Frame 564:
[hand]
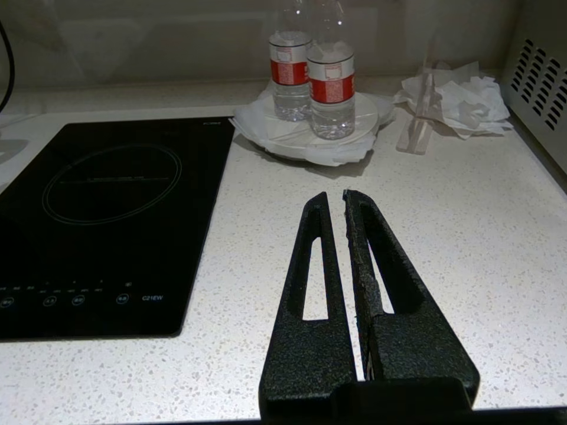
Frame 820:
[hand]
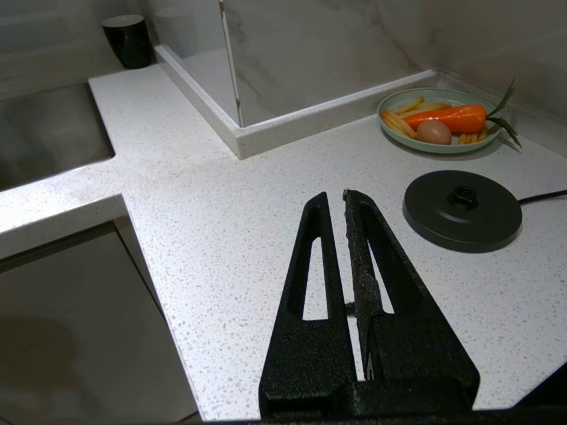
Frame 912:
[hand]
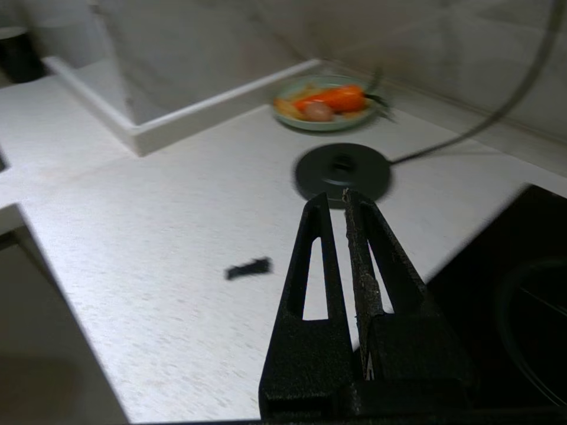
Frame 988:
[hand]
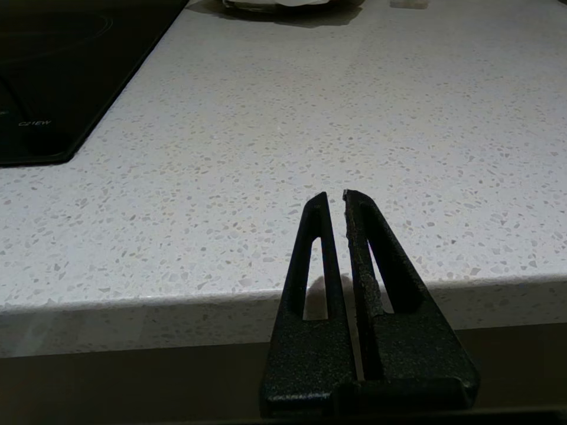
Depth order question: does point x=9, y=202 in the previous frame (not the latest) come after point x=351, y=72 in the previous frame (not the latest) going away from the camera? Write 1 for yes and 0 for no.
0

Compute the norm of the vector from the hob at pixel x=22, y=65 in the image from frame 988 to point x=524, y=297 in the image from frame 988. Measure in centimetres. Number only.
42.6

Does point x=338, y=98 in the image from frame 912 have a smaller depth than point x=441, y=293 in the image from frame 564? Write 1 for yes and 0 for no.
0

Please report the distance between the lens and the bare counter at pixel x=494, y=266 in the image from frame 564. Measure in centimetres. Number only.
39.5

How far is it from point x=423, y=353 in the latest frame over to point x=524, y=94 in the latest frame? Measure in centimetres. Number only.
27.2

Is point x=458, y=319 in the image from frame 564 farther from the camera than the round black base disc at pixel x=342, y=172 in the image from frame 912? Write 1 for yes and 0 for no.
0

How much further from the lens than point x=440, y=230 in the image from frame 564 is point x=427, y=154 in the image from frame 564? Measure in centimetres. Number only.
11.6

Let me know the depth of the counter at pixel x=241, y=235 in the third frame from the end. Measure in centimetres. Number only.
46.5

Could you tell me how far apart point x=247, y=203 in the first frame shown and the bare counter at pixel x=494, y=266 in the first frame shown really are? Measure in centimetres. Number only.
30.3

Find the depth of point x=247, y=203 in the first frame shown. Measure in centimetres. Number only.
50.8

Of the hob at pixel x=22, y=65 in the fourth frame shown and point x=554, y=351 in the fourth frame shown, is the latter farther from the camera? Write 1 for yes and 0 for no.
0

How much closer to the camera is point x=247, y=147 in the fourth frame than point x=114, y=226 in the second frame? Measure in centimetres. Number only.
34.3

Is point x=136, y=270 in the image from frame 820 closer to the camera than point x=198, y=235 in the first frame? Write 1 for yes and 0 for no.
0

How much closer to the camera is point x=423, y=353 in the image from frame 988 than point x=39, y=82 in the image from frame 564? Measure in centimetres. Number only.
66.2

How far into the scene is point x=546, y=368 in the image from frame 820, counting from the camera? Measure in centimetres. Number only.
30.7

